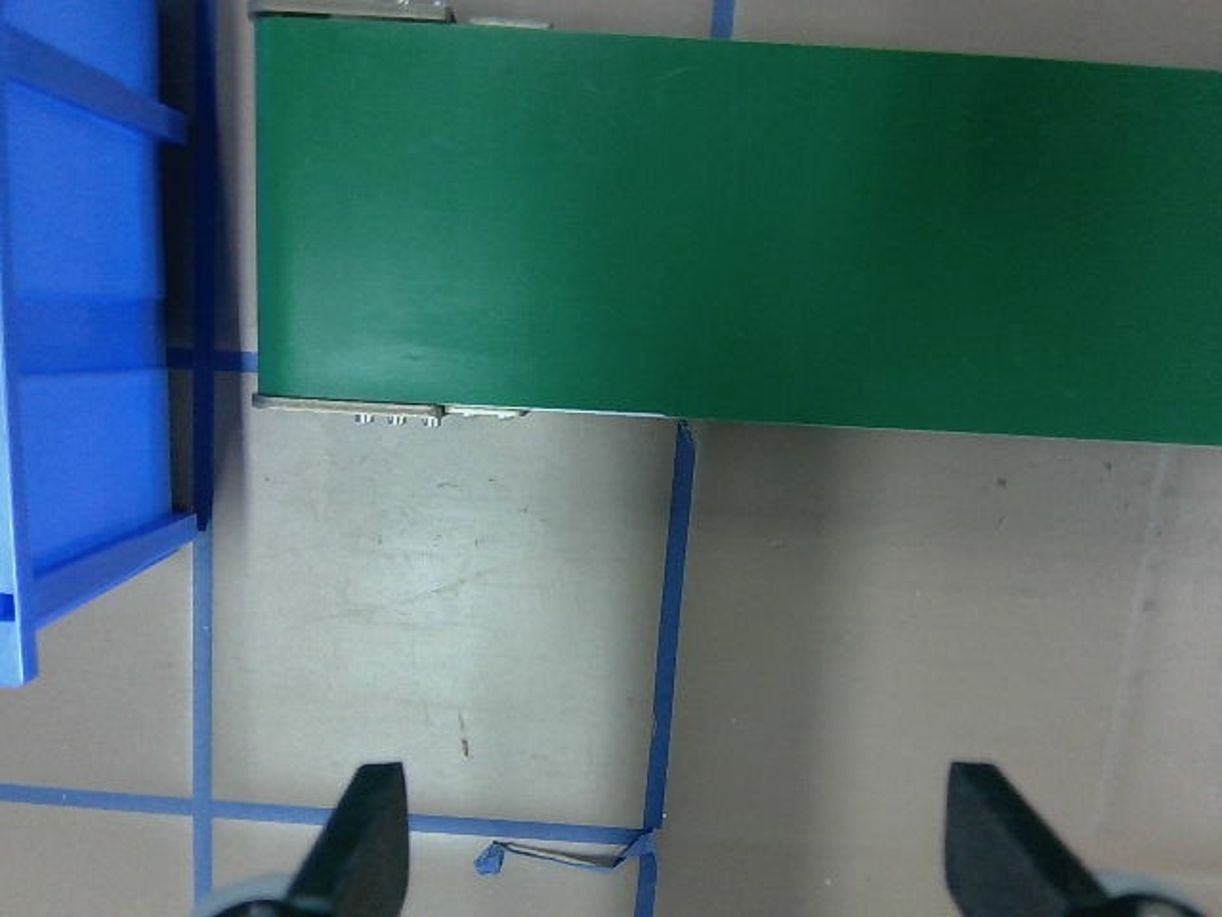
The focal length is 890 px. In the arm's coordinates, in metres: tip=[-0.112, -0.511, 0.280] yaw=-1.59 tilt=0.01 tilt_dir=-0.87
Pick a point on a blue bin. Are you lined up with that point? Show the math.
Blue bin: pixel (86, 516)
Spot straight below the gripper: (640, 515)
Error right in the image ~ -0.230 m
Error up in the image ~ 0.017 m
Image right, in the arm's axes = (cos(yaw), sin(yaw)) = (cos(-1.59), sin(-1.59)) = (-0.019, -1.000)
Image up, in the arm's axes = (-sin(yaw), cos(yaw)) = (1.000, -0.019)
Move = error right * image right + error up * image up = -0.230 * (-0.019, -1.000) + 0.017 * (1.000, -0.019) = (0.021, 0.230) m
Target = tip + move = (-0.112, -0.511) + (0.021, 0.230) = (-0.091, -0.281) m
Length of the move = sqrt(0.021**2 + 0.230**2) = 0.231 m
Lined up (within 0.02 m)? 0.231 >= 0.02, so no
